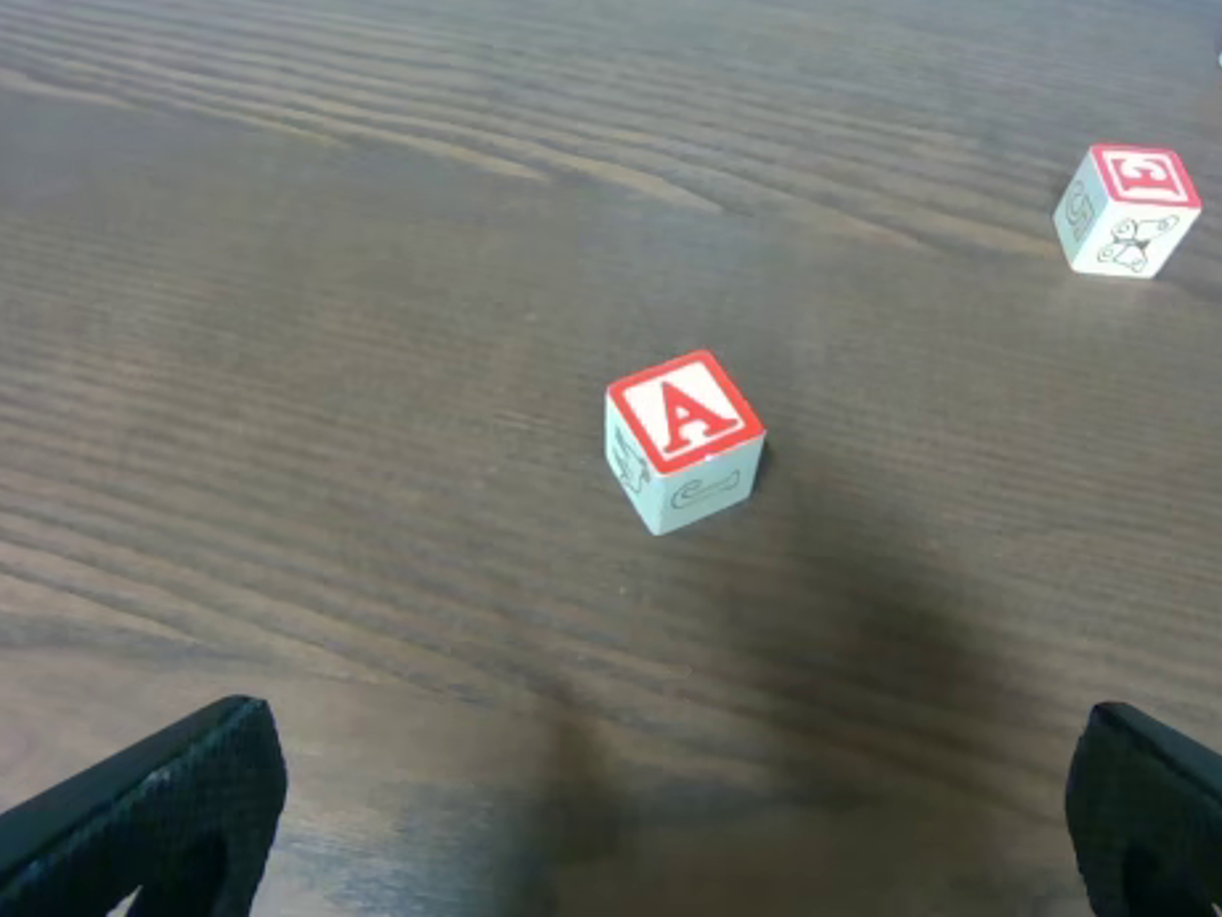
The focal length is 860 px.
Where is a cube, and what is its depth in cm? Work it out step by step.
Location: (682, 428)
Opposite edges: (653, 368), (714, 512)
Size in the image = sqrt((714 - 653)**2 + (512 - 368)**2) = 156 px
Real size ~ 4.0 cm
Depth = focal length * real size / size in the image = 860 * 4.0 / 156 = 22.1 cm
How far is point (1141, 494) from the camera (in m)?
0.24
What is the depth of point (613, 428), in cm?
21.6
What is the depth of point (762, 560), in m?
0.22
